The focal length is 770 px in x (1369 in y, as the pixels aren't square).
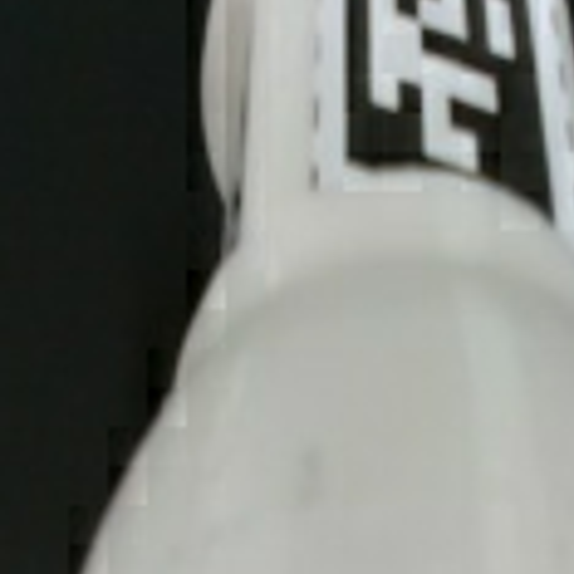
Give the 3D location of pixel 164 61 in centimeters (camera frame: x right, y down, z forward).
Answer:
(-2.0, -2.1, 13.2)

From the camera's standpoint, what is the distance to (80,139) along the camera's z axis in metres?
0.128

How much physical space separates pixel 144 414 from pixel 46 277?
0.021 m

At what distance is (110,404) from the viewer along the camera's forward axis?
0.113m

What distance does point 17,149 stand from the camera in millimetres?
129

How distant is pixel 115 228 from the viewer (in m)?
0.122

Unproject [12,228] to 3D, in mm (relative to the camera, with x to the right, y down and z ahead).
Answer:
(-42, -5, 124)

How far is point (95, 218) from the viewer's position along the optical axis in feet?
0.405

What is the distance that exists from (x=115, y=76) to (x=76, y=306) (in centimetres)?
2.5

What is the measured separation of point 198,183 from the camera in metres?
0.124

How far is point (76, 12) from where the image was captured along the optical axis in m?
0.137

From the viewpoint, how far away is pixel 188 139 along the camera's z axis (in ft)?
0.415

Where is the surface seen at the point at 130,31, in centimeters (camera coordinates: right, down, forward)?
(-2.6, -2.4, 13.5)

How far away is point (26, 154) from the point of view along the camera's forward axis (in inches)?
5.06
